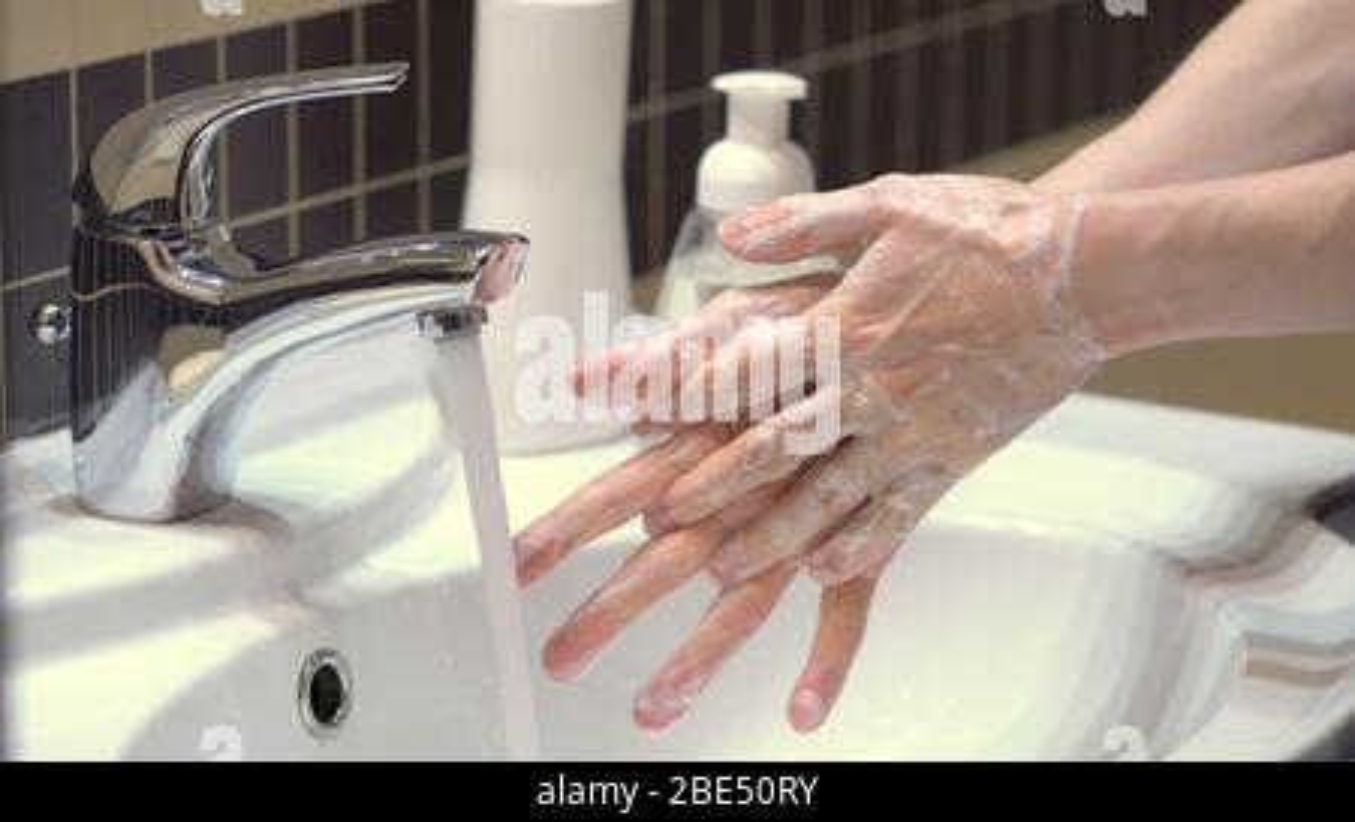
- Could a parallel gripper set to 3.4 cm close around the faucet lever handle? Answer in JSON.
- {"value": false}
- What's the end-to-end length of the faucet lever handle in cm? No need to be exact. Answer in JSON.
- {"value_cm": 13}
- What does the white soap dispenser bottle at (739,188) measure across in cm? No need to be exact. Answer in JSON.
- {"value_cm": 7}
- Give me the depth of the faucet lever handle. I need it in cm. No need to be exact. Answer in JSON.
- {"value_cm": 183}
